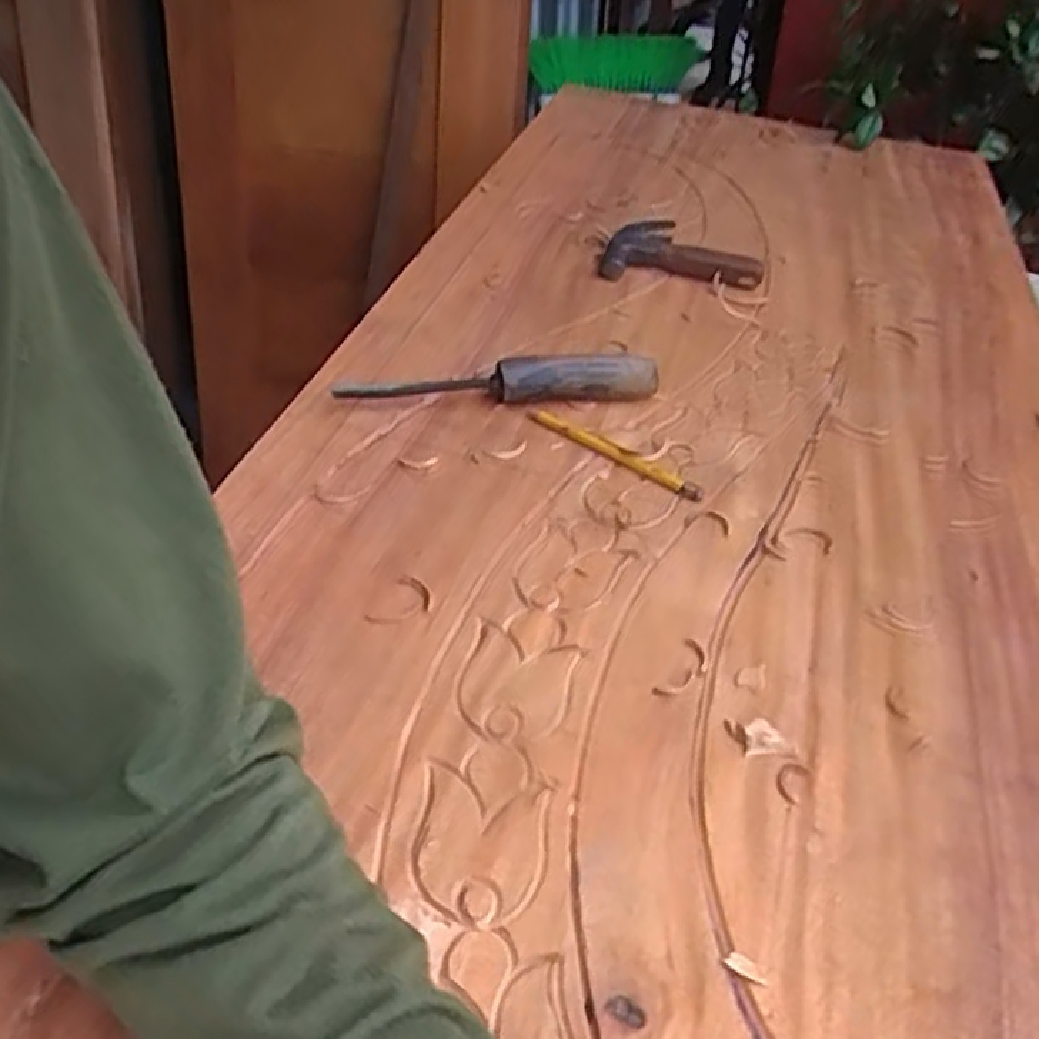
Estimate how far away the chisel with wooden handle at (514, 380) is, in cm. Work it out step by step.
Edge pixels: (334, 388), (658, 382)
Actual span across the view ~ 24.4 cm
Apparent span = sqrt((658 - 334)**2 + (388 - 382)**2) = 324 px
Focal length ~ 950 px
Distance = focal length * actual span / apparent span = 950 * 24.4 / 324 = 71.5 cm
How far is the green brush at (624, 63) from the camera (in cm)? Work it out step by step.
Edge pixels: (528, 60), (698, 60)
Actual span across the view ~ 31.1 cm
Apparent span = 698 - 528 = 170 px
Distance = focal length * actual span / apparent span = 950 * 31.1 / 170 = 173.8 cm
